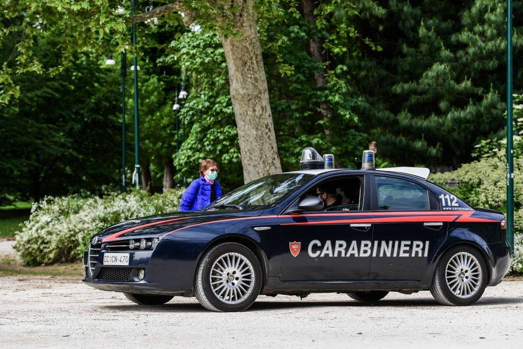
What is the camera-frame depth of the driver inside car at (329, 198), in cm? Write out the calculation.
Edge pixels: (323, 185), (334, 207)
True size parallel to the image plane ≈ 27.9 cm
Size in the image = √((334 − 323)² + (207 − 185)²) = 25 px
Focal length ≈ 890 px
Depth = focal length × true size ÷ size in the image = 890 × 27.9 ÷ 25 = 993.2 cm
